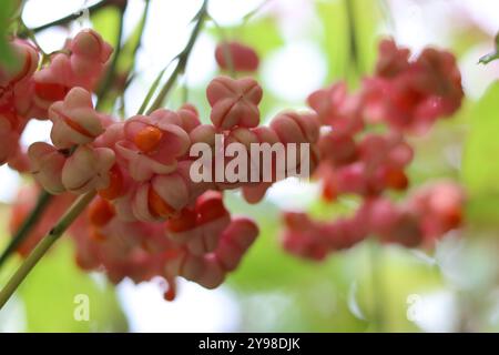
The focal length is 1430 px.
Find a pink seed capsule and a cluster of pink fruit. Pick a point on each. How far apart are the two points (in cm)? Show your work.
Pink seed capsule: at (236, 57), depth ≈ 39.8 cm
Cluster of pink fruit: at (382, 155), depth ≈ 37.1 cm
Gap across the image ≈ 4.7 cm
Depth gap = 39.8 - 37.1 = 2.7 cm
Distance = √(gap across the image² + depth gap²) = √(4.7² + 2.7²) = 5.4 cm
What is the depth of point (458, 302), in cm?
44.7
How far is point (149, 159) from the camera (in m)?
0.301
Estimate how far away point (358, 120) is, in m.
0.366
